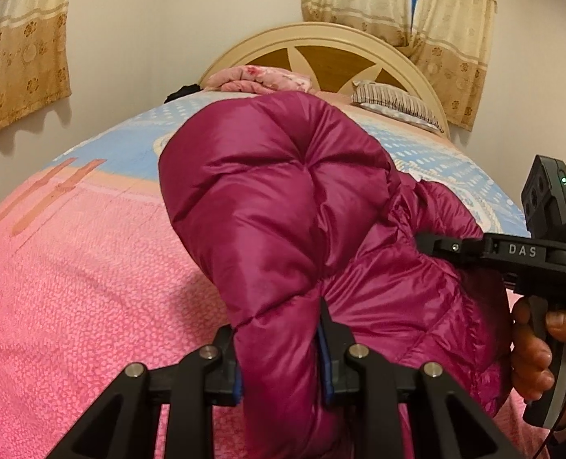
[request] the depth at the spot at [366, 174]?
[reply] 16.2 cm
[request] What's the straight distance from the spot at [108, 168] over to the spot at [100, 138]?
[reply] 22.7 cm
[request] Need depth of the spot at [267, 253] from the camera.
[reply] 10.3 cm
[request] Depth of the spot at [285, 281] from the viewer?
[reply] 10.1 cm
